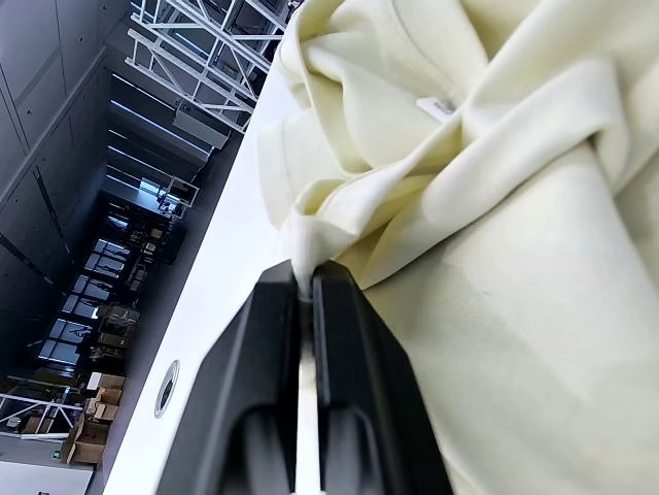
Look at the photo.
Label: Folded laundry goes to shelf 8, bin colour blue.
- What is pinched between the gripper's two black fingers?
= Pale yellow fabric
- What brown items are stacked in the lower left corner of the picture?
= Cardboard boxes
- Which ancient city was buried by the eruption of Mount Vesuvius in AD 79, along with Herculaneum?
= Pompeii
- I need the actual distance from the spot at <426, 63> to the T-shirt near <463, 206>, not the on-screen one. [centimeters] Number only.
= 6.5
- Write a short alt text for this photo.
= A black two-fingered gripper pinches a crumpled pale yellow garment on a white table in a large indoor space.
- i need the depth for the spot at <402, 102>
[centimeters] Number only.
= 11.5
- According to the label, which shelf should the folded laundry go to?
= The folded laundry should go to shelf 8.
